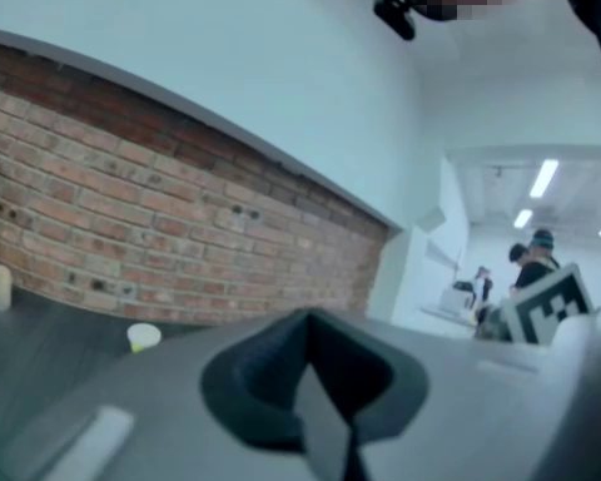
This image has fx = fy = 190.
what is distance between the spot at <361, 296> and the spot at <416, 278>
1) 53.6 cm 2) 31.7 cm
1
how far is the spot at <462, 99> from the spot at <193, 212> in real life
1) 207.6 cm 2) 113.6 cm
1
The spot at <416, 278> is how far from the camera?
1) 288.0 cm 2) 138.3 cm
2
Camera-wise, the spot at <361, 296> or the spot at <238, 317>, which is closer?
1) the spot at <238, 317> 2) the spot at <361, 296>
1
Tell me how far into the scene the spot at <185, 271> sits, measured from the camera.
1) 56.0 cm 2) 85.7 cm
1
